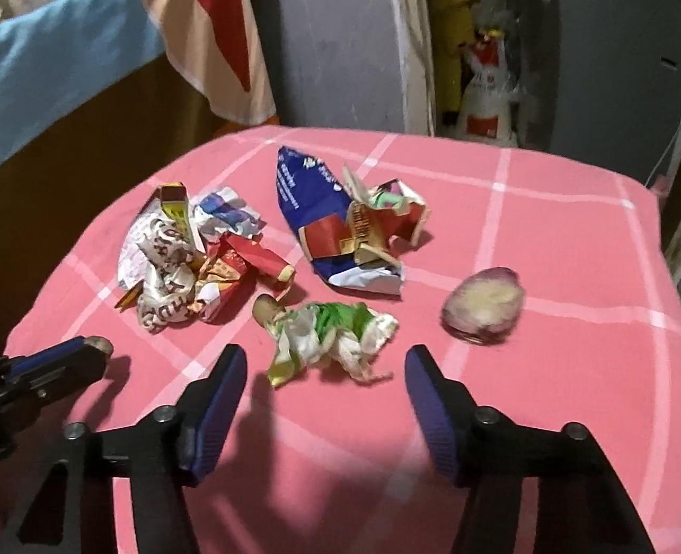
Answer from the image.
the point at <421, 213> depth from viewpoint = 18 cm.
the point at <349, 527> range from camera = 9 cm.
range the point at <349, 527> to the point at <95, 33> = 42 cm.
